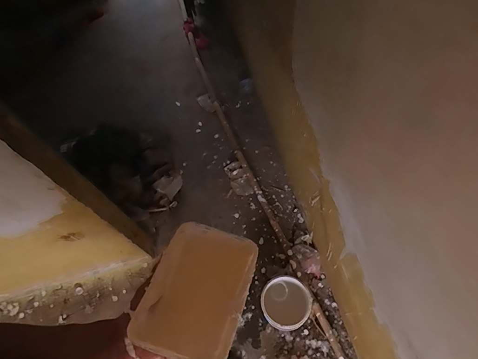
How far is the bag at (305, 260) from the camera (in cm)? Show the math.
Edges: (299, 243), (318, 277)
True size ≈ 17.2 cm
Size in pixels = √((318 - 299)² + (277 - 243)²) = 39 px
Focal length ≈ 300 px
Distance from the camera = focal length × true size / size in pixels = 300 × 17.2 / 39 = 132.3 cm
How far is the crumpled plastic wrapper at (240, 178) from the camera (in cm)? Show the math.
Edges: (231, 162), (246, 196)
True size ≈ 19.2 cm
Size in pixels = √((246 - 231)² + (196 - 162)²) = 37 px
Distance from the camera = focal length × true size / size in pixels = 300 × 19.2 / 37 = 155.7 cm
